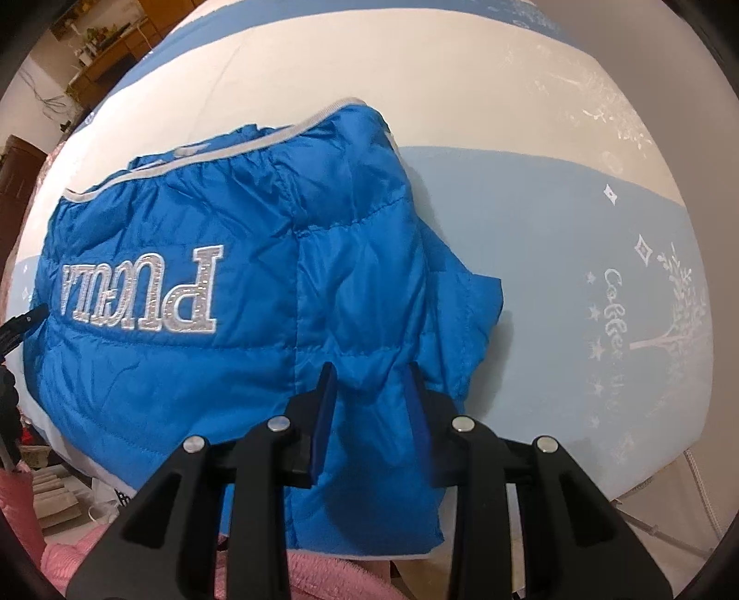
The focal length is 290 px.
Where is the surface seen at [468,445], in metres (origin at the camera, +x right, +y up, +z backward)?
(0.028, -0.039, -0.071)

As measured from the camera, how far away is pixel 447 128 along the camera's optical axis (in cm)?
22.3

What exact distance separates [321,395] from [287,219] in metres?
0.10

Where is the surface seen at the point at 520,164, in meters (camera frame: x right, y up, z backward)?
(0.140, 0.132, -0.212)

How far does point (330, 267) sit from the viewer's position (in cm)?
14.7

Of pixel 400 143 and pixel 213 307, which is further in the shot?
pixel 400 143

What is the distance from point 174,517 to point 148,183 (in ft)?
0.77

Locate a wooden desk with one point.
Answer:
(101, 51)

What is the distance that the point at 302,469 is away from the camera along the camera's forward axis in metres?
0.07

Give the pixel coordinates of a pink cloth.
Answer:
(64, 561)

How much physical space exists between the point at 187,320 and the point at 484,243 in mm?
210

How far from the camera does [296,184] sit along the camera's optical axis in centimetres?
15.2

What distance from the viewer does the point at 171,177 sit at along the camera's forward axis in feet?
0.53

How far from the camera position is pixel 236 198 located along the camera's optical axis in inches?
6.17

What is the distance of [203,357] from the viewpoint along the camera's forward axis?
141mm

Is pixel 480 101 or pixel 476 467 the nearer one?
pixel 476 467

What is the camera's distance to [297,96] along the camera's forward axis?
239 mm

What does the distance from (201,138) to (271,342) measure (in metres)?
0.27

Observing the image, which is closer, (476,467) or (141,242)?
(476,467)
